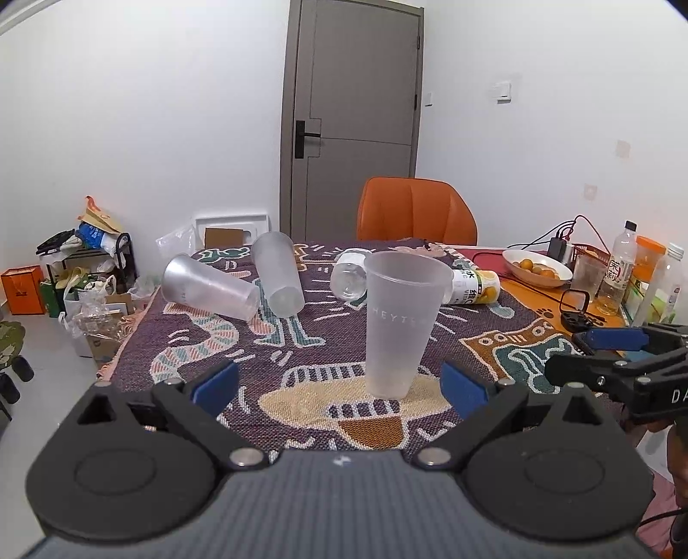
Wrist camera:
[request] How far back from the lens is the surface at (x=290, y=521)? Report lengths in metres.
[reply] 0.042 metres
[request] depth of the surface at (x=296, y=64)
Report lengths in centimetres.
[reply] 154.0 centimetres
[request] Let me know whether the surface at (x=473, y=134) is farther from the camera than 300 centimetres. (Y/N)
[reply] N
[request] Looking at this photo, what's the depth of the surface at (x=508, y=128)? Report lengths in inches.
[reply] 44.4 inches
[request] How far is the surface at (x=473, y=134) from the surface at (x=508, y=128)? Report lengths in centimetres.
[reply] 26.1 centimetres
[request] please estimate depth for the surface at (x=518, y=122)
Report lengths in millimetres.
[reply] 1057 millimetres
